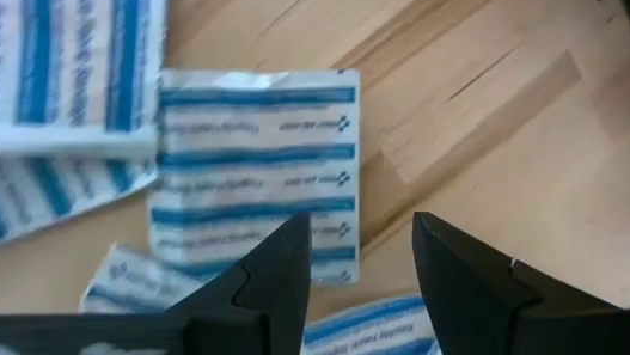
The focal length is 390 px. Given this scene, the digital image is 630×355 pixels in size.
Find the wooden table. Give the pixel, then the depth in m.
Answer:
[491, 97], 0.120 m

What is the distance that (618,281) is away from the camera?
14.9 cm

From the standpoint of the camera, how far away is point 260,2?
10.1cm

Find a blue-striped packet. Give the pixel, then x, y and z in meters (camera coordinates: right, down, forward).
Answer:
(258, 169), at (-0.016, -0.002, 0.111)

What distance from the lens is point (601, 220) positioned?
0.14 metres

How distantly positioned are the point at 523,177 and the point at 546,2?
56mm

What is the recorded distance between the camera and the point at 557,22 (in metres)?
0.12

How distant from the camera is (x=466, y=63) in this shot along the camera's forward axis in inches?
4.57

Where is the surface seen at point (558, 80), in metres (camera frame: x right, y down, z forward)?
(0.081, -0.032, 0.124)

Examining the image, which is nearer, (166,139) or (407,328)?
(166,139)

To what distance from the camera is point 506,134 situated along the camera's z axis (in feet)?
0.41

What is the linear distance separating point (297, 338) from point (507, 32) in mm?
106

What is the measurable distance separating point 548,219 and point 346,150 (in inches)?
3.18

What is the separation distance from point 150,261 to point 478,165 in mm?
104

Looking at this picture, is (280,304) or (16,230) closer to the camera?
(280,304)

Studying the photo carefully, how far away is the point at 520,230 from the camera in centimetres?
13.4

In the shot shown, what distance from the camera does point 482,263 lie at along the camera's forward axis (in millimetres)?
72

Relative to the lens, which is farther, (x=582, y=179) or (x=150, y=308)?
(x=582, y=179)

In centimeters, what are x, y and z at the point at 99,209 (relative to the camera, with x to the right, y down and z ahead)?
(-5.7, 0.8, 10.5)
